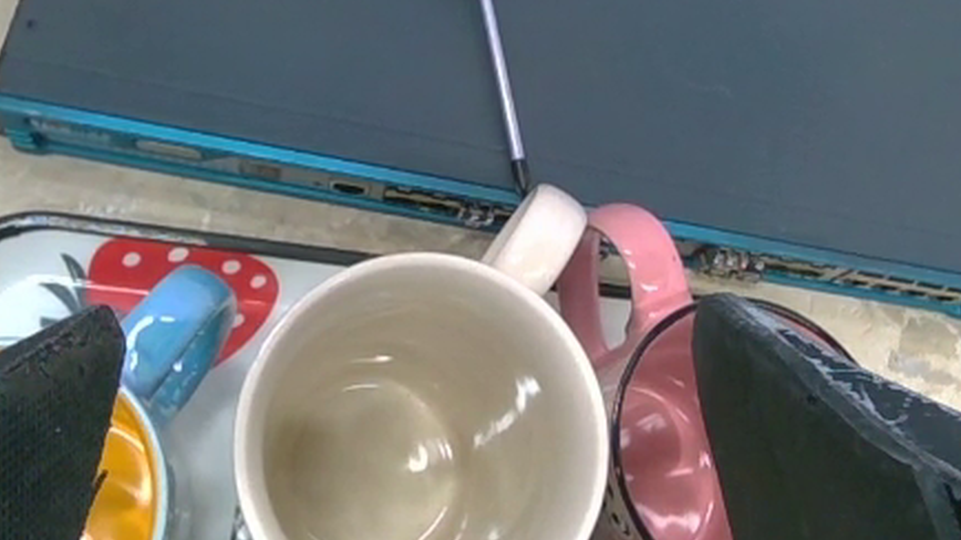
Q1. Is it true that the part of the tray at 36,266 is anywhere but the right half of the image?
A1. yes

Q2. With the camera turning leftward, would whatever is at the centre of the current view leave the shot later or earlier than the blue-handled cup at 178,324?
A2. earlier

